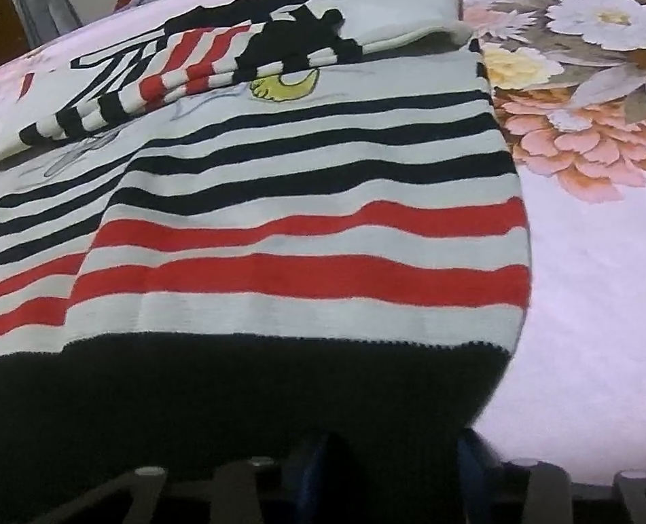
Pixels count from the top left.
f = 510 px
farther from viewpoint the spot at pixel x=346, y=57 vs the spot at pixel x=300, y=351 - The spot at pixel x=346, y=57.
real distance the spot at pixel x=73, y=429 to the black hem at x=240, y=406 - 75 mm.
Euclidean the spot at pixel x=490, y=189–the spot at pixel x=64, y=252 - 231 mm.
